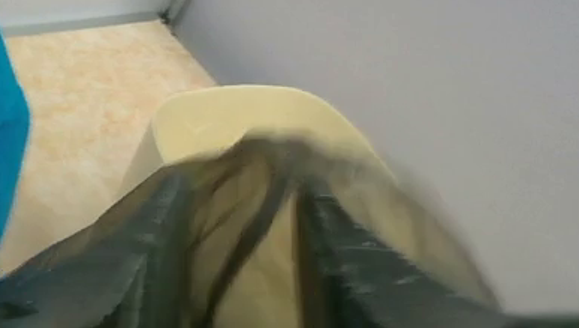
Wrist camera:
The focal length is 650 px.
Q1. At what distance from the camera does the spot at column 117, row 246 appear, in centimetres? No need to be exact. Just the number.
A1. 10

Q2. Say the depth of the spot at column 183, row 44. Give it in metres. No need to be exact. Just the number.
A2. 1.07

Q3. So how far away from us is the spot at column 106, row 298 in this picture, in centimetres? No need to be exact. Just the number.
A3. 8

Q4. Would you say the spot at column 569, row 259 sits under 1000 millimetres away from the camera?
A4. Yes

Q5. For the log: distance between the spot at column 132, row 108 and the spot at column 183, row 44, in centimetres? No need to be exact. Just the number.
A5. 26

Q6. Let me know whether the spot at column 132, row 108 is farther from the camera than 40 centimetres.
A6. Yes

